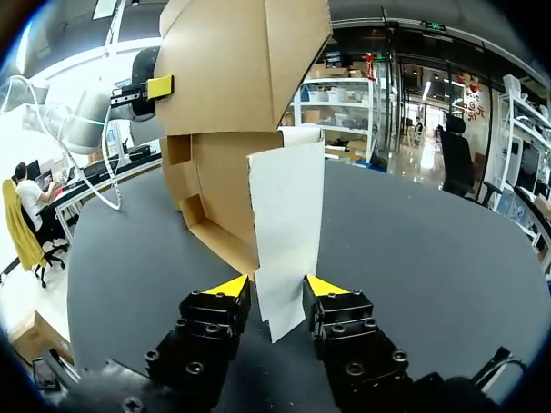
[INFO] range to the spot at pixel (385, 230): 24.0 cm.
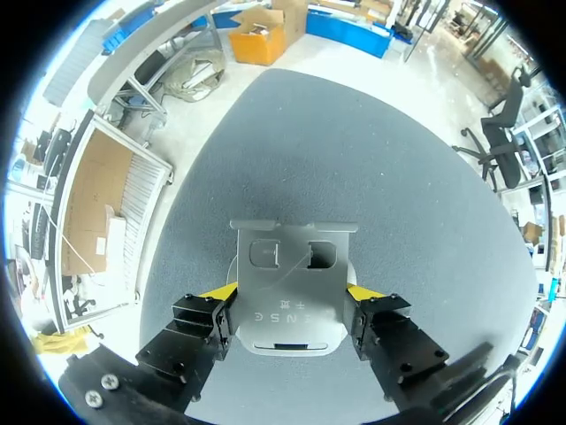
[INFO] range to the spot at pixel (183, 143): 98.2 cm.
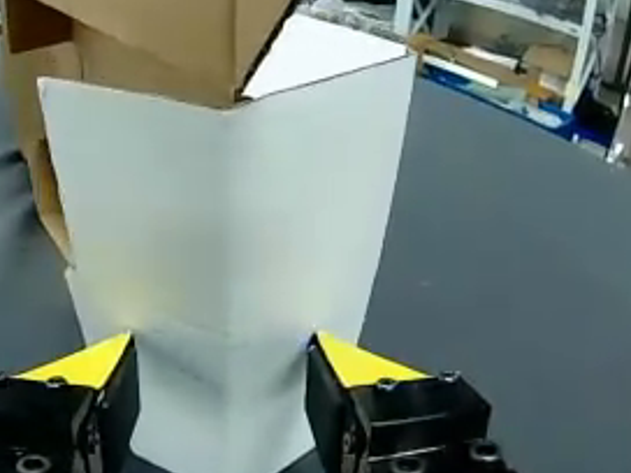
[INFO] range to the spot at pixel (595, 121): 219.5 cm.
